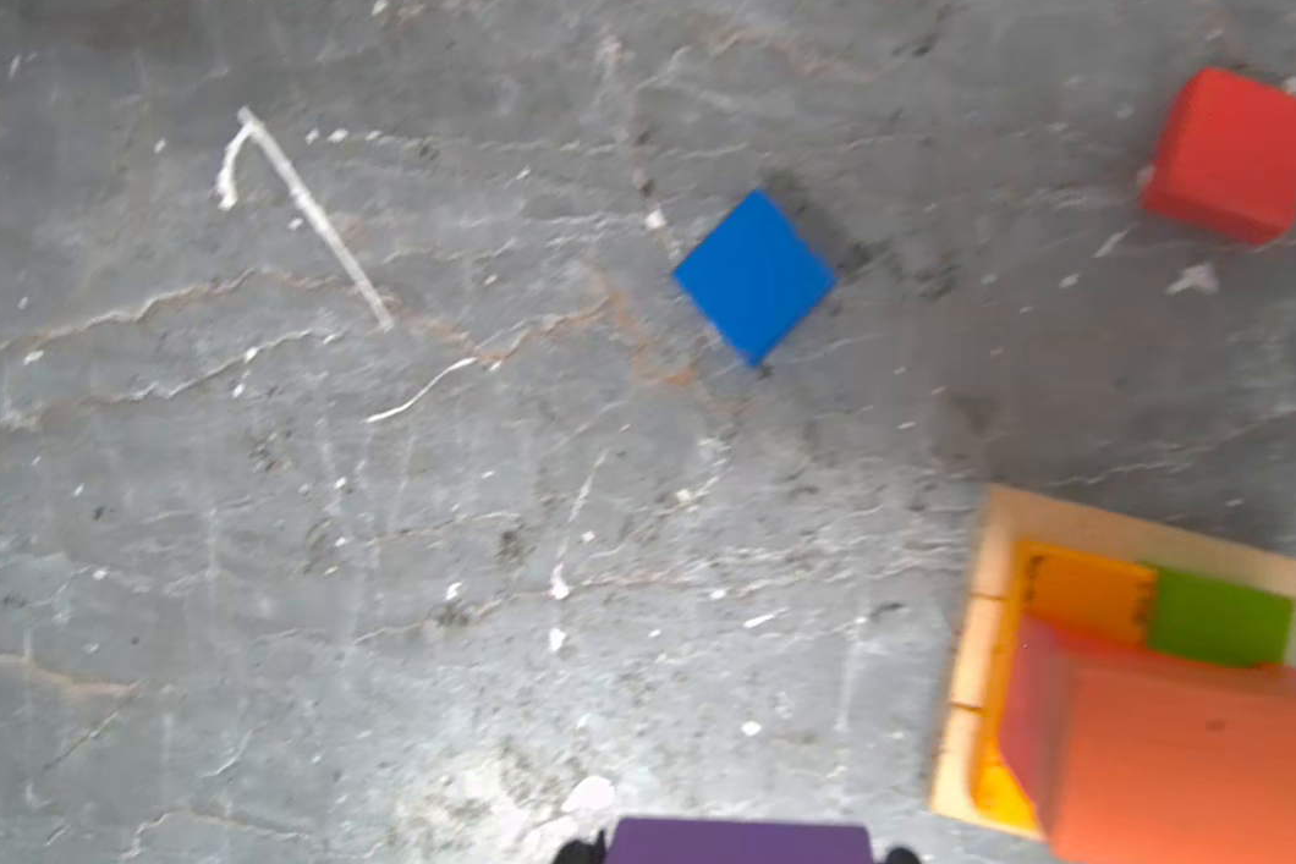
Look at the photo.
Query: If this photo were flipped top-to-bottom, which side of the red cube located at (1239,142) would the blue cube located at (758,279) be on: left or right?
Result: left
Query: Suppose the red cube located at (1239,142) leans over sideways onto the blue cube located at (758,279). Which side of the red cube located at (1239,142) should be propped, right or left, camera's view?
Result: left
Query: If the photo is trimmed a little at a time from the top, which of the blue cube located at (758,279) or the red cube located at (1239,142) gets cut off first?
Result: the red cube
